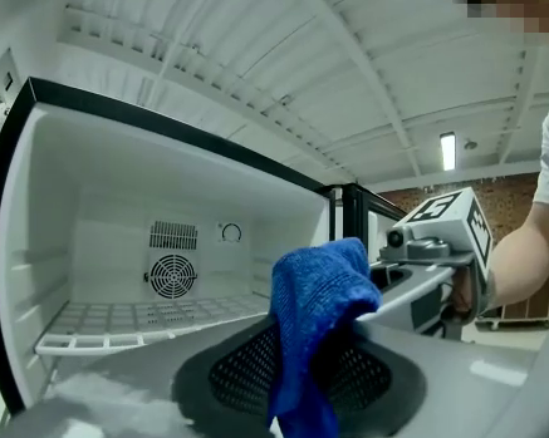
Question: Say how far the round fan vent at (171, 275) is from the cloth at (314, 320). Roughly is fine.
Answer: 316 mm.

Question: Range to the point at (215, 296)? Roughly is fine.
Answer: 377 mm.

Question: Can you estimate how far the point at (358, 142) is from the point at (412, 262)? Roughly is fine.
Answer: 3060 mm.

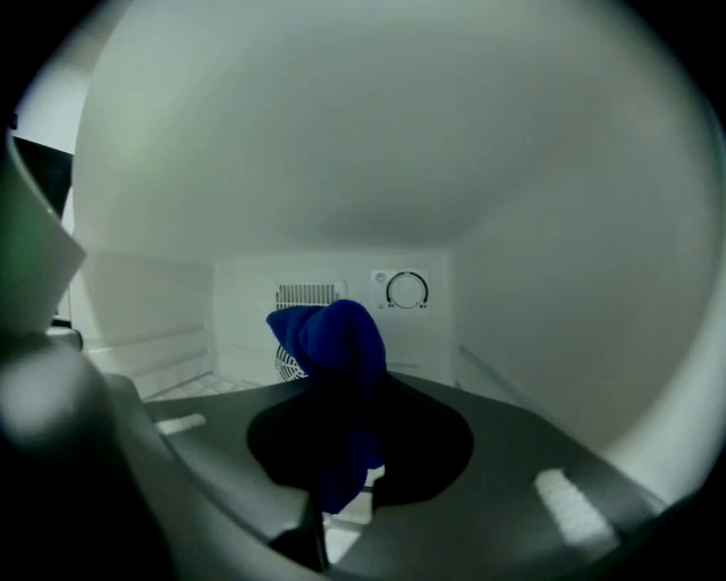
Question: Say how far the point at (425, 353) is from the cloth at (331, 335). Roughly is fine.
Answer: 133 mm.

Question: Range to the point at (425, 353)? Roughly is fine.
Answer: 179 mm.

Question: Can you estimate how far the point at (405, 292) is from the point at (429, 255)? Roughly is fine.
Answer: 47 mm.

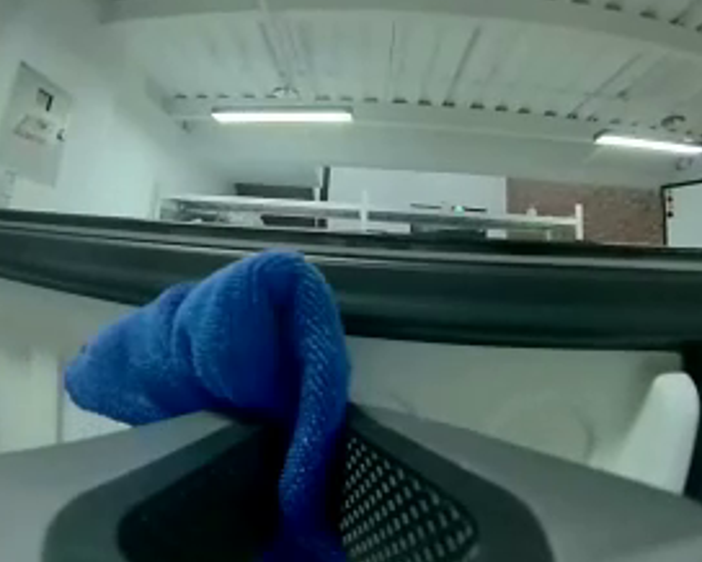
Question: Say how far the point at (442, 117) is from the cloth at (256, 364). Roughly is fine.
Answer: 3650 mm.

Question: Range to the point at (659, 163)? Roughly is fine.
Answer: 3219 mm.

Question: Can you estimate how far the point at (636, 375) is from the point at (636, 387)? Roughly is fine.
Answer: 4 mm.

